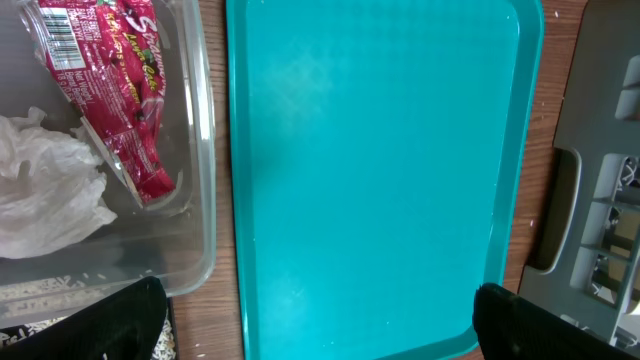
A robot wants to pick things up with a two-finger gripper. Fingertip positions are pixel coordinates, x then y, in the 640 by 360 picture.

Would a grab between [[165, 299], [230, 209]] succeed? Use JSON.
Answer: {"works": true}

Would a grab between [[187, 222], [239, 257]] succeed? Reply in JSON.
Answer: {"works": true}

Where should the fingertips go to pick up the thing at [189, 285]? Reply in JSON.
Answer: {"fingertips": [[181, 235], [223, 266]]}

